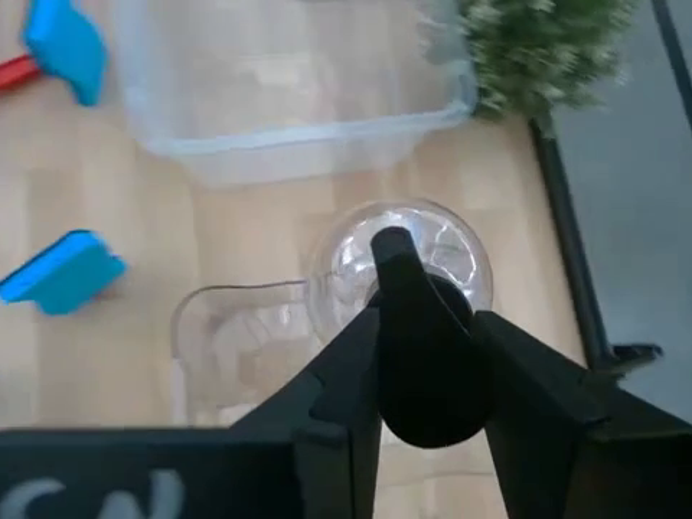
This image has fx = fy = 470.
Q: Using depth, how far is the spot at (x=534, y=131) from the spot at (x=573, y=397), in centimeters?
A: 53 cm
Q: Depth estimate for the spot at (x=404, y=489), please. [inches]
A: 17 in
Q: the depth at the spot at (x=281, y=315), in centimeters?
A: 45 cm
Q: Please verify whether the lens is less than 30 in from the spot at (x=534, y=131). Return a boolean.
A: True
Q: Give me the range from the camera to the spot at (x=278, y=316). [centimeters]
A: 45 cm
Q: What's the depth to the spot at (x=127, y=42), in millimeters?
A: 327 mm
